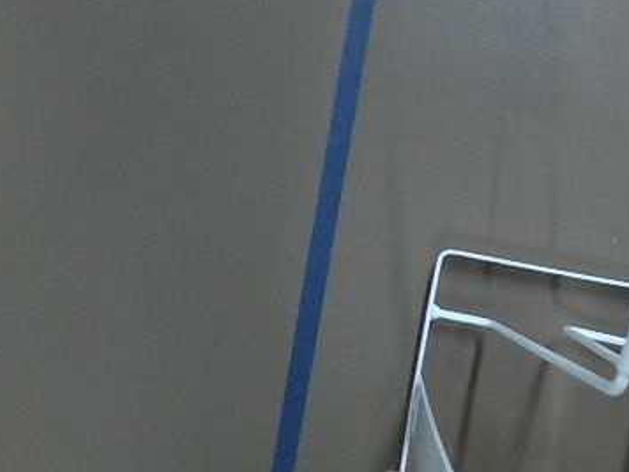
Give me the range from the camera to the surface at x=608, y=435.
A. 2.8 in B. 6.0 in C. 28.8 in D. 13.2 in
D.
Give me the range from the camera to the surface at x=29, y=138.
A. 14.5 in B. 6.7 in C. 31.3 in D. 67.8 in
A.
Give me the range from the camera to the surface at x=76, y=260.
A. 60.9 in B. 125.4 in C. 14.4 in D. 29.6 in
C.
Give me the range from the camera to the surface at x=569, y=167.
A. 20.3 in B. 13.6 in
B.
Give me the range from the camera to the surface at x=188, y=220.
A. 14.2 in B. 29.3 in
A.
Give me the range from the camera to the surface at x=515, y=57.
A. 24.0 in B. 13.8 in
B.
